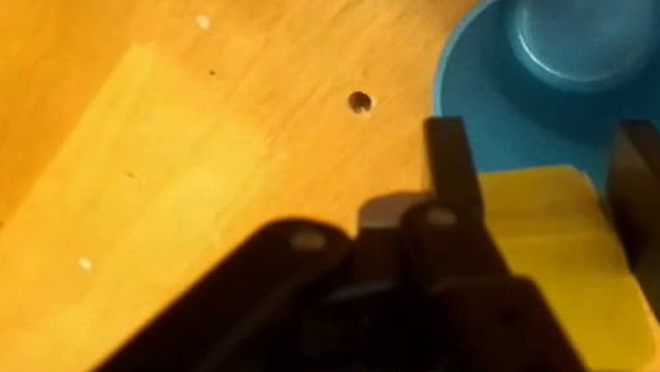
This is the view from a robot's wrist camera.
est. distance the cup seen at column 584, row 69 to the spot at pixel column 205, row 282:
21.4 centimetres
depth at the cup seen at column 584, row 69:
29.4 centimetres
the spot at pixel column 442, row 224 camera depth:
12.5 centimetres
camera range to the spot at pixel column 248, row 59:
34.1 centimetres
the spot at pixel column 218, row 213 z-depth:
38.0 centimetres
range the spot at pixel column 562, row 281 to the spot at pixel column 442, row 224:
3.6 centimetres
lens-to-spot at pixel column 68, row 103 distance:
38.0 centimetres
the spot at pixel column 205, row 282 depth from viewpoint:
11.2 centimetres
